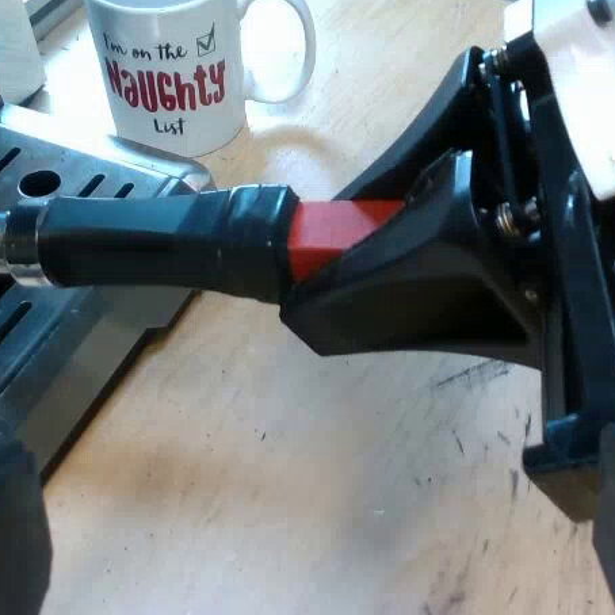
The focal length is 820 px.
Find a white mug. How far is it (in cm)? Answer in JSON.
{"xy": [161, 19], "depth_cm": 41.5}
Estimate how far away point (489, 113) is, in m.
0.196
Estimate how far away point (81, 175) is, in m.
0.388
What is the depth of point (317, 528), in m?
0.333
